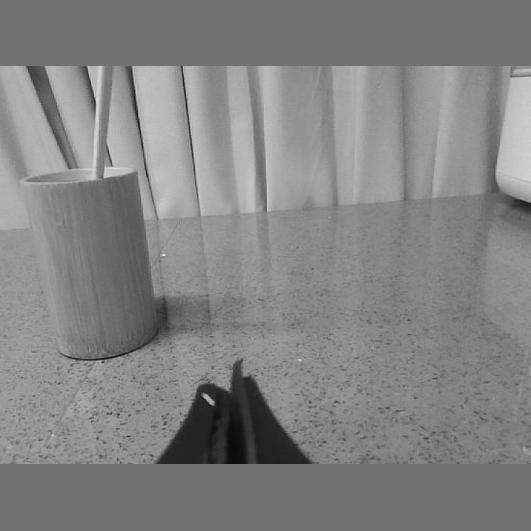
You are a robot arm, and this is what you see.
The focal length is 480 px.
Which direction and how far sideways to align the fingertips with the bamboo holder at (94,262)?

Left by 9.0 centimetres

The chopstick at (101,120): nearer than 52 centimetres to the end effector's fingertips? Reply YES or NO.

YES

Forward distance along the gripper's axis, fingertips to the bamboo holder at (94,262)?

21.3 centimetres

